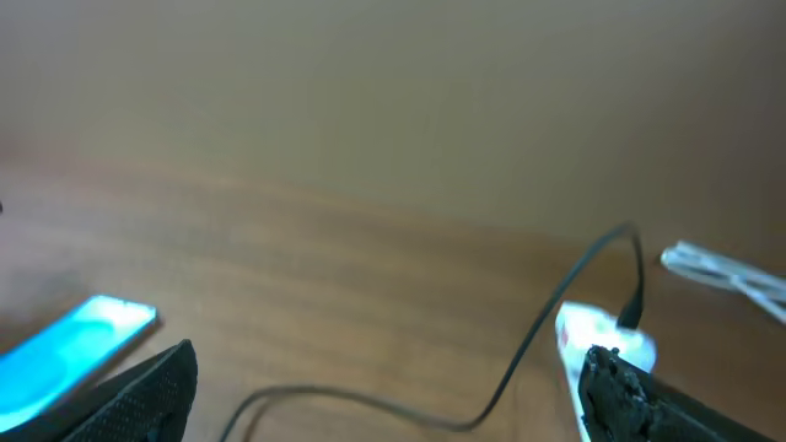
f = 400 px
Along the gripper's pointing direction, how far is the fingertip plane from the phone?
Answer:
approximately 0.15 m
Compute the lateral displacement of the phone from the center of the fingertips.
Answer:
left 0.25 m
